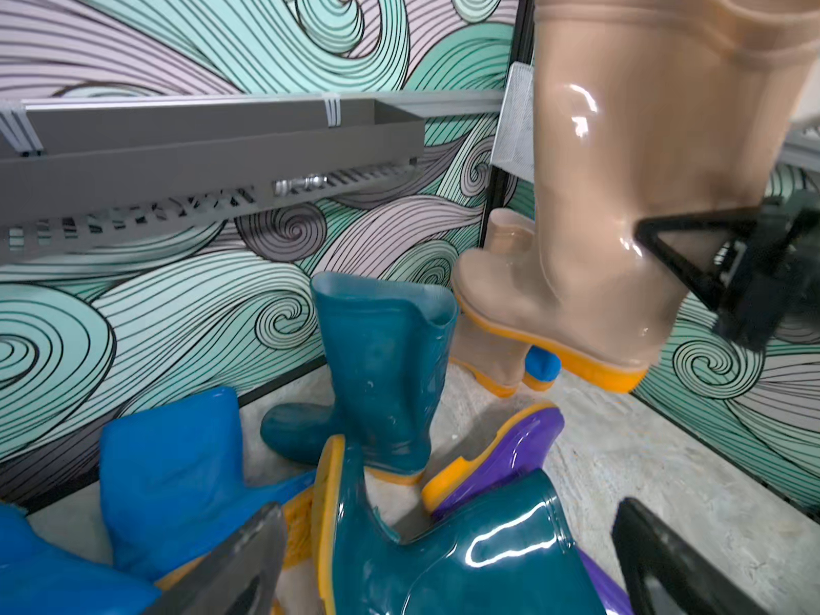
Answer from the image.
> Would you say the dark teal boot at 387,323 is left or right of the gripper?
1. right 2. left
2.
> Question for the scene: gripper goes 0.042 metres ahead in its facing direction — is the blue boot at 89,586 still beyond it?
1. Yes 2. No
1.
> camera to the dark teal boot at 387,323 distance pls
1. 0.724 metres 2. 0.334 metres 3. 1.571 metres
2.
> which direction should the robot hand go, and how much, to face the blue boot at 89,586 straight on
1. right by 0.316 metres, down by 0.246 metres 2. right by 0.316 metres, up by 0.246 metres 3. left by 0.316 metres, down by 0.246 metres 4. left by 0.316 metres, up by 0.246 metres
3.
